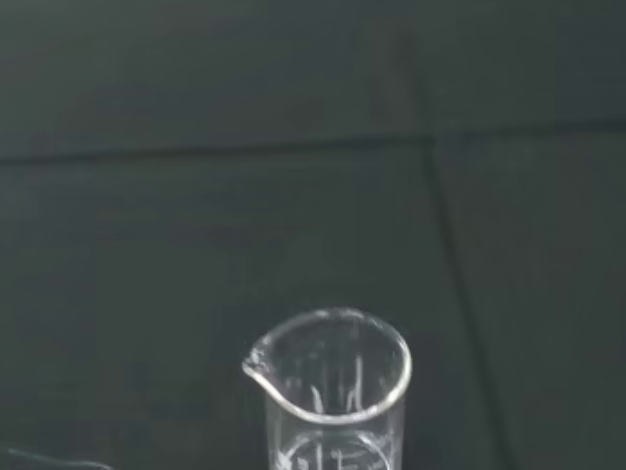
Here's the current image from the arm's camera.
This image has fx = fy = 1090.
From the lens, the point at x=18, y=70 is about 83 cm away.
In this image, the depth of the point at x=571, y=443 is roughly 57 cm.
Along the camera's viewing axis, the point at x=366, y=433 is 48 cm out.
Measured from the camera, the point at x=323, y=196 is 72 cm away.
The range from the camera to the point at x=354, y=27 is 87 cm.
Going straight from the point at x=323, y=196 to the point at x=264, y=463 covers 21 cm.
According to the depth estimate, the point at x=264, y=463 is 56 cm from the camera.
